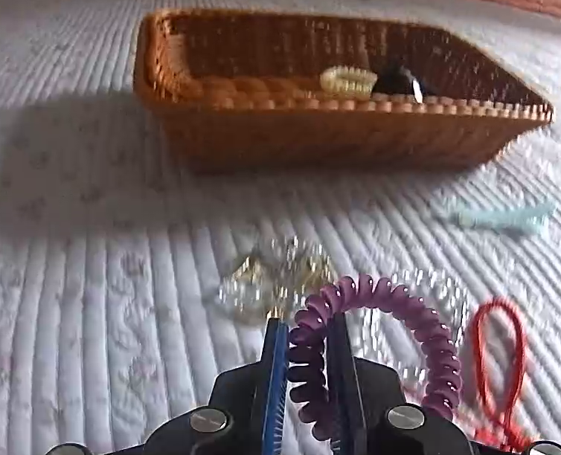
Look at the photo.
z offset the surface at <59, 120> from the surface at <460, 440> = 25 cm
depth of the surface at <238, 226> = 25 cm
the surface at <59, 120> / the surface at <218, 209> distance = 16 cm
